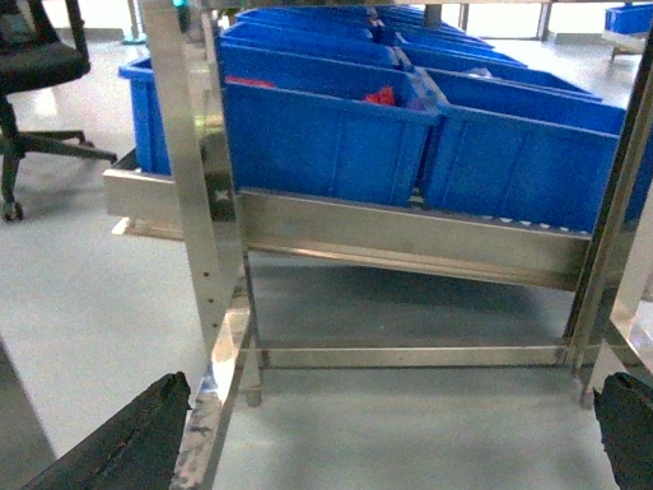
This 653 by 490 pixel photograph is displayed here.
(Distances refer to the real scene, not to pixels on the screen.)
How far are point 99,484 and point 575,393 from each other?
0.968 meters

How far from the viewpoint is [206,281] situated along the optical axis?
799mm

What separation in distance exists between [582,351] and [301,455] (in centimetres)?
49.7

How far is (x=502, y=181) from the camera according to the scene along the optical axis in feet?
2.742

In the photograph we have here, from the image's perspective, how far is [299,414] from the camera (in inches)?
33.18

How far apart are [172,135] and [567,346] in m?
0.724

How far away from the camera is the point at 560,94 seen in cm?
109.3

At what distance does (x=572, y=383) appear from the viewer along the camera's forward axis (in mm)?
899

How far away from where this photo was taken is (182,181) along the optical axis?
2.367 feet

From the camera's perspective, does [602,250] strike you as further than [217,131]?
Yes

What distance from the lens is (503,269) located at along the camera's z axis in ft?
2.794

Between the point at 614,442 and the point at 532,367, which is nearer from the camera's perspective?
the point at 614,442

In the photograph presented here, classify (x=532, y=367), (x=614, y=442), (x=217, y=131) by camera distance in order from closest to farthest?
(x=614, y=442) < (x=217, y=131) < (x=532, y=367)

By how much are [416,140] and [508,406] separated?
0.477 m

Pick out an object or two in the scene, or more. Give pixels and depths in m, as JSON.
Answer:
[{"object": "steel rack", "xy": [437, 243], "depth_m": 0.832}]

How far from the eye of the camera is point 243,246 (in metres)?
0.736

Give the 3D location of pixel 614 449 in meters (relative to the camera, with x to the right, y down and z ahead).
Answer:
(0.054, 0.039, 0.091)

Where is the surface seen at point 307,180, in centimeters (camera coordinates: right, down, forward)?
(-3.1, -10.4, 83.3)
